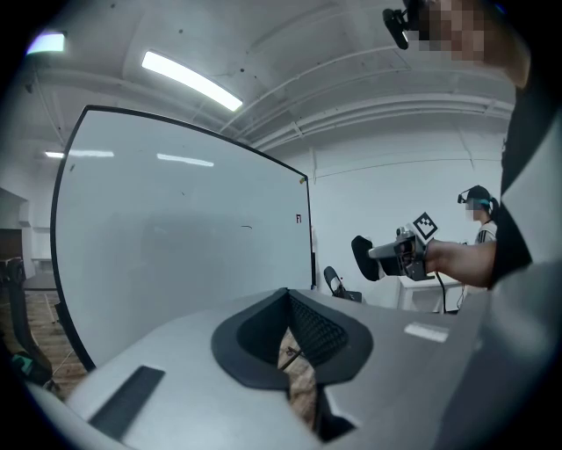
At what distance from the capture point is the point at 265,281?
0.602 m

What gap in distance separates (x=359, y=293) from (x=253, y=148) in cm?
201.5

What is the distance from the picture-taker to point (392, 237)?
146.0cm

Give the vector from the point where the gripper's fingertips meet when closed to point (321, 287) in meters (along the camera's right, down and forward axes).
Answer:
(0.608, 0.974, 1.843)

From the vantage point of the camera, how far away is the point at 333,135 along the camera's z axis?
2.023m

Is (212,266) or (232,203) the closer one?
(212,266)

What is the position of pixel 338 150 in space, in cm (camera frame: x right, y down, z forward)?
(92.6, -122.2, 196.8)

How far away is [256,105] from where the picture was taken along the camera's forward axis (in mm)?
2043

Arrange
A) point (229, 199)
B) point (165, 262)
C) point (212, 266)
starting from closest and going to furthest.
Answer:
1. point (165, 262)
2. point (212, 266)
3. point (229, 199)

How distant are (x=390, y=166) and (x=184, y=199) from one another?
2288mm

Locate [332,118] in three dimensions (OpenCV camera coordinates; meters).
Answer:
(0.696, -1.496, 1.528)

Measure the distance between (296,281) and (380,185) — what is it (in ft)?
5.787

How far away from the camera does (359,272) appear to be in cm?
165.9

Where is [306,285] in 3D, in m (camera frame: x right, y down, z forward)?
(0.157, 0.426, 0.861)

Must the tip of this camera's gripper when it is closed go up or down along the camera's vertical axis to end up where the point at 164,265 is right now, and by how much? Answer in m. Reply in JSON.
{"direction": "down", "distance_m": 0.073}

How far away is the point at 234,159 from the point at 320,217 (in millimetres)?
1786

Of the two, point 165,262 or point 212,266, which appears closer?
point 165,262

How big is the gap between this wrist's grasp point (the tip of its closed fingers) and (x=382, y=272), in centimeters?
28.6

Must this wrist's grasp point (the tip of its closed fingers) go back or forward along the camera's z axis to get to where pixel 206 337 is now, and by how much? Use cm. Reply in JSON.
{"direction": "back", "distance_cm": 6.6}

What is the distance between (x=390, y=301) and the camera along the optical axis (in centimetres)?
135.2

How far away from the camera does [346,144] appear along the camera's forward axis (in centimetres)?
188.7

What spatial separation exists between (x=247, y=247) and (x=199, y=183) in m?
0.310

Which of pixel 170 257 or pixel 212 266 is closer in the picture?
pixel 170 257

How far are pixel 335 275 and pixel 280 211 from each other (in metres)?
1.519

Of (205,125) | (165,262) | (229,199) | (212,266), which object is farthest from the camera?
(205,125)

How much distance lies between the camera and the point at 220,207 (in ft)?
1.535

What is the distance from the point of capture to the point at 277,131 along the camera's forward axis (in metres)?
1.860
